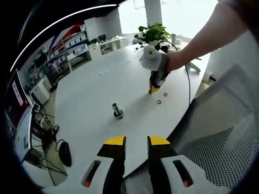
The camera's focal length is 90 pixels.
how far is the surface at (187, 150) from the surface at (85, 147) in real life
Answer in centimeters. The distance is about 35.2 centimeters.
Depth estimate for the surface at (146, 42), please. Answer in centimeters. Approximately 80.0 centimeters.
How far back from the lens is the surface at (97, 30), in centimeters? That's 339.3 centimeters.
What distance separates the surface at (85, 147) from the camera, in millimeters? That's 244 millimeters.
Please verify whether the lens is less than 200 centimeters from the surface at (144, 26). Nope
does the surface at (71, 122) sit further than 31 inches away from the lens Nope
